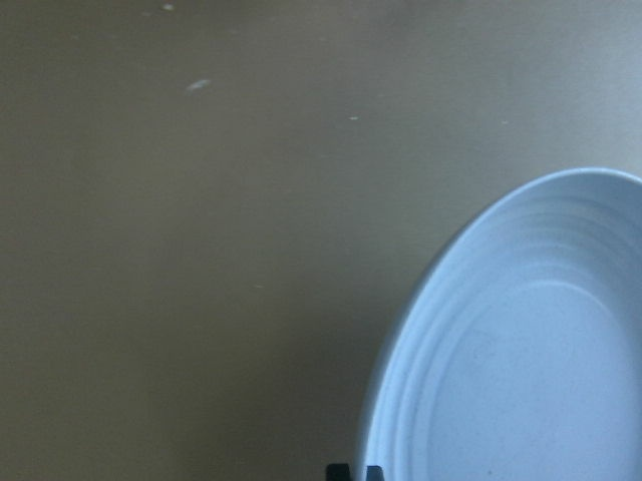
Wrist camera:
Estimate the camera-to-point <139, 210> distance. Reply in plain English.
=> It's about 19.2 cm away.
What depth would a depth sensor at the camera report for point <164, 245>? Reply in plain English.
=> I'd estimate 19.4 cm.
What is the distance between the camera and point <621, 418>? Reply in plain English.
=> About 21.9 cm.
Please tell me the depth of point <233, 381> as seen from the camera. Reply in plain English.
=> It's about 20.1 cm away.
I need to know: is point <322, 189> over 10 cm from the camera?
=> Yes.
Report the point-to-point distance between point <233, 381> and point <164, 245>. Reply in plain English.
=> My estimate is 6.5 cm.
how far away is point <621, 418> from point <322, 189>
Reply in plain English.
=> Estimated: 17.8 cm.
